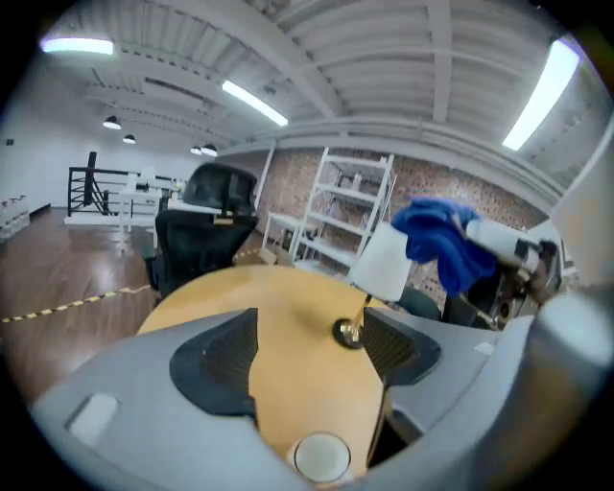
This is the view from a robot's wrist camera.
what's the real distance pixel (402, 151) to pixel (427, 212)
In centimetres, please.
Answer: Close to 259.4 centimetres.
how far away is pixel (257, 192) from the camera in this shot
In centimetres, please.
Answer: Roughly 386.4 centimetres.
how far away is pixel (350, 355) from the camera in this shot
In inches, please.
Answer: The camera is 14.4 inches from pixel (350, 355).
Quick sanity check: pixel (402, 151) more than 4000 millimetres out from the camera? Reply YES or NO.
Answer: NO.
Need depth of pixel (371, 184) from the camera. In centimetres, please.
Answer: Close to 220.5 centimetres.
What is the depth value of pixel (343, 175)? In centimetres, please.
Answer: That's 246.0 centimetres.
